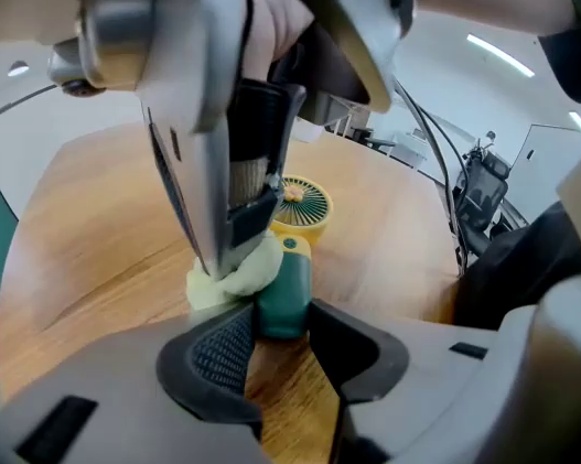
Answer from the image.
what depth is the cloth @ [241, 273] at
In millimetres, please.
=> approx. 85 millimetres
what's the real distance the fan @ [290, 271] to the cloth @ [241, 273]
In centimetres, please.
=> approx. 3.2 centimetres
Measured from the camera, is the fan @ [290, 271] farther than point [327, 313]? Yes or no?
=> yes
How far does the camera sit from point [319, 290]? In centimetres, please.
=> approx. 13.5 centimetres
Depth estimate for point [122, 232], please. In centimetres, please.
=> approx. 12.2 centimetres
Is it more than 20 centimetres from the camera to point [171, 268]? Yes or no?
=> no
